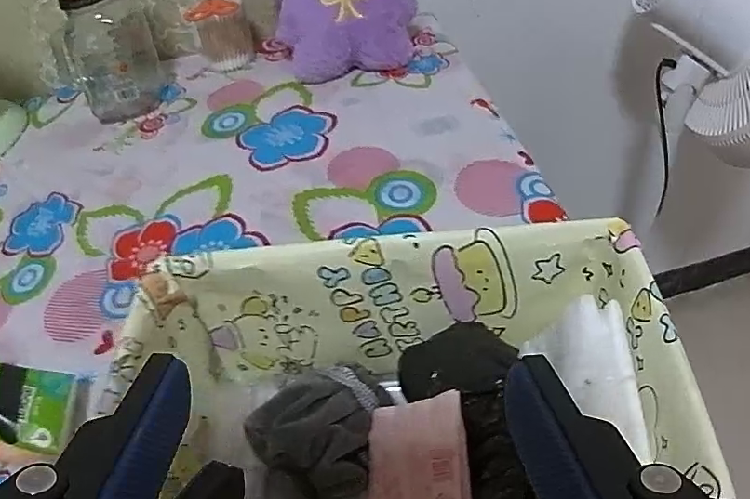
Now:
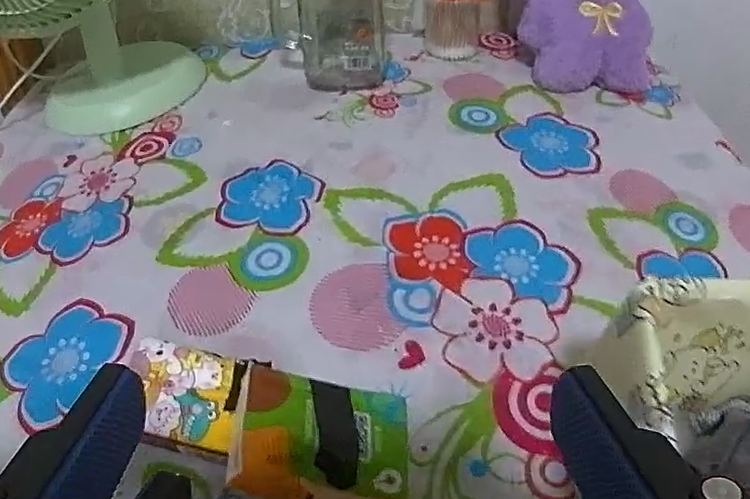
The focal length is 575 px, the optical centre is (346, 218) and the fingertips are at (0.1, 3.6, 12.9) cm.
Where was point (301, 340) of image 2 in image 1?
[33, 338]
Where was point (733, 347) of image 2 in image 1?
[290, 313]
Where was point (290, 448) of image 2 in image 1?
out of view
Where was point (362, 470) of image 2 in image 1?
[20, 429]
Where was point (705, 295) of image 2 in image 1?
[213, 266]
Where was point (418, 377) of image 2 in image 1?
[104, 360]
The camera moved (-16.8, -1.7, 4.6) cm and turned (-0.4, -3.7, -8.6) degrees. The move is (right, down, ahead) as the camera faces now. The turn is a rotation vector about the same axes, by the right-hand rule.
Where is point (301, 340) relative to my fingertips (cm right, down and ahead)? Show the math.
Match in image 1: (33, 338)
Lens distortion: too large to triangulate
Estimated depth ~ 29.8 cm
Right of the camera ~ -2.3 cm
Down from the camera ~ 6.5 cm
From the fingertips = (right, down, depth) - fingertips = (-2.3, 6.5, 29.8) - (0.1, 3.6, 12.9) = (-2.4, 2.9, 16.9) cm
Would closing now pinch that exact spot? no
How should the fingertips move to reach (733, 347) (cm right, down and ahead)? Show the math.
Match in image 1: (290, 313)
Lens distortion: too large to triangulate
Estimated depth ~ 18.7 cm
Right of the camera ~ 15.4 cm
Down from the camera ~ 5.1 cm
From the fingertips = (right, down, depth) - fingertips = (15.4, 5.1, 18.7) - (0.1, 3.6, 12.9) = (15.3, 1.5, 5.8) cm
Would closing now pinch that exact spot? no
